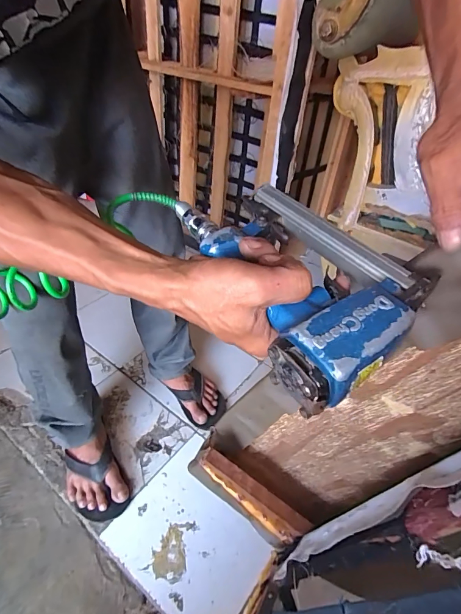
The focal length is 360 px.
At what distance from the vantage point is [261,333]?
0.849 ft

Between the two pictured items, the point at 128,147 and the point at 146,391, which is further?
the point at 146,391

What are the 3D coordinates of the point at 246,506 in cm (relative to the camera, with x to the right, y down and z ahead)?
(2.8, 34.8, 61.9)

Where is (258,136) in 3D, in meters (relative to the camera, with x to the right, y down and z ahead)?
(0.106, -0.656, 1.362)

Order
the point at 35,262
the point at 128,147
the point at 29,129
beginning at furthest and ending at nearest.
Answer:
1. the point at 128,147
2. the point at 29,129
3. the point at 35,262

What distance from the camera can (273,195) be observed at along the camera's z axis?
34.1cm

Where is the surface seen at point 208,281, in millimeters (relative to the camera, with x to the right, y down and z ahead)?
(-16, -18, 248)

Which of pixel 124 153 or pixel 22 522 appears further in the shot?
pixel 22 522

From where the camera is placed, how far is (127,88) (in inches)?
20.46

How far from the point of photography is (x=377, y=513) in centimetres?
39.6

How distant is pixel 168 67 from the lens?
125.5 cm

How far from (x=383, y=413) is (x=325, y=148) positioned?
1.327 m

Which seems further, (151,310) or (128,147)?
(151,310)

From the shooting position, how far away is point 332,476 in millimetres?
592

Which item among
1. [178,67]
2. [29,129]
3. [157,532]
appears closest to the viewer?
[29,129]

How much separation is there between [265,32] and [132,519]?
1.458m

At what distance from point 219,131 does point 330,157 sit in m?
0.486

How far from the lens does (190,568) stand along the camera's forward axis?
680mm

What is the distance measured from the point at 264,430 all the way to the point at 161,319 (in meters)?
0.342

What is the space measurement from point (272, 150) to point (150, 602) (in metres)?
1.128

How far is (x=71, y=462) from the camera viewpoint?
0.771 metres

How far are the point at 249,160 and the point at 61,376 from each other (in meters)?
1.185

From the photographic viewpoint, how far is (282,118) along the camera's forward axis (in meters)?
1.007
